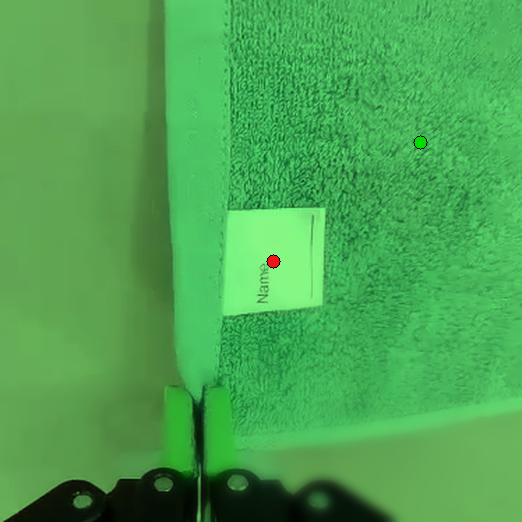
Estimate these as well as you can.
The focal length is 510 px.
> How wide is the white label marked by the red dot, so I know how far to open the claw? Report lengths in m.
roughly 0.031 m
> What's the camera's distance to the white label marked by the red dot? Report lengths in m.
roughly 0.152 m
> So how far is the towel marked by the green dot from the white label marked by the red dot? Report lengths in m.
roughly 0.060 m
